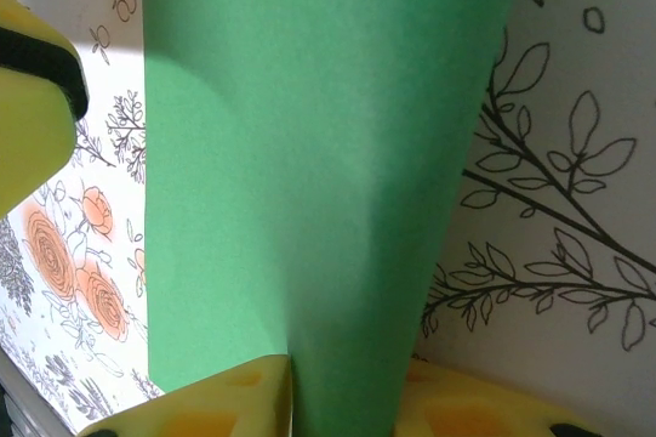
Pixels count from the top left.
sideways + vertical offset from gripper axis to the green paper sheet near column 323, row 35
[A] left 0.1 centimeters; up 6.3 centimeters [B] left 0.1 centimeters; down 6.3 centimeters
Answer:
[A]
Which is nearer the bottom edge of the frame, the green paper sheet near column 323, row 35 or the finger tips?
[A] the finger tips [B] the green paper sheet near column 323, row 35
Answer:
[A]
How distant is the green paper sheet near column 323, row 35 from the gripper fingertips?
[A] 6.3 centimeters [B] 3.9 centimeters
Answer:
[A]
